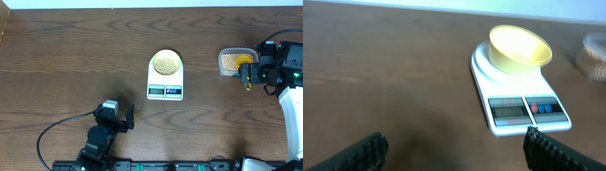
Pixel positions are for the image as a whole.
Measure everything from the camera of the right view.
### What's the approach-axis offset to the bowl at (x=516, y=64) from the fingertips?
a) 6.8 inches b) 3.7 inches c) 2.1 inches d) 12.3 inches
a

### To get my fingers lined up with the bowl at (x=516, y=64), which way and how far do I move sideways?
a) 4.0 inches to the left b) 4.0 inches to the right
b

